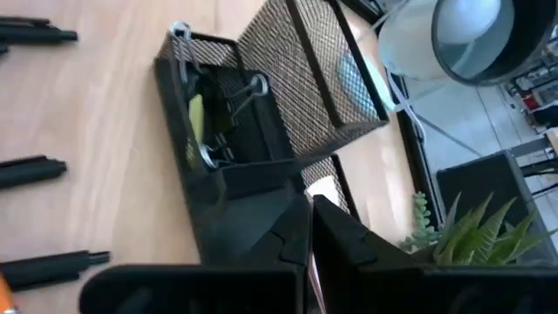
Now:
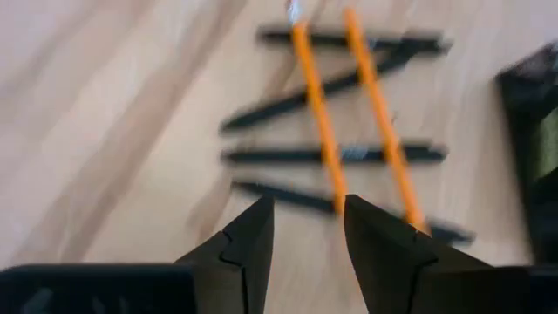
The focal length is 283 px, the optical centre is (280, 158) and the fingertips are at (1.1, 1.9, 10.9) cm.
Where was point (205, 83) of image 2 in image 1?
out of view
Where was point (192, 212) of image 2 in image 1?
out of view
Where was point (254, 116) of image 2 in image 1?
out of view
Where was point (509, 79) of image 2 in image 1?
[160, 65]
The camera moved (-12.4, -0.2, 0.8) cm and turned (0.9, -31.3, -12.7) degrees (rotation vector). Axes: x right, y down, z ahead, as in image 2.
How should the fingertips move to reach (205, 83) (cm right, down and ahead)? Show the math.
Match in image 1: out of view, so can't triangulate
Depth by eye ≈ 16.1 cm
Right of the camera = (x − centre x) × depth / focal length = (205 − 280) × 16.1 / 283 = -4.3 cm
Down from the camera = (y − centre y) × depth / focal length = (83 − 158) × 16.1 / 283 = -4.3 cm
From the fingertips = (right, down, depth) − fingertips = (-4.3, -4.3, 16.1) − (1.1, 1.9, 10.9) = (-5.4, -6.2, 5.2) cm
Between the fingers? no
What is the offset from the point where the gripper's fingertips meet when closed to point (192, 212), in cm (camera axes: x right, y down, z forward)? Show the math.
Match in image 1: out of view, so can't triangulate
Depth by eye ≈ 14.1 cm
Right of the camera = (x − centre x) × depth / focal length = (192 − 280) × 14.1 / 283 = -4.4 cm
Down from the camera = (y − centre y) × depth / focal length = (212 − 158) × 14.1 / 283 = 2.7 cm
From the fingertips = (right, down, depth) − fingertips = (-4.4, 2.7, 14.1) − (1.1, 1.9, 10.9) = (-5.5, 0.8, 3.2) cm
Between the fingers? no
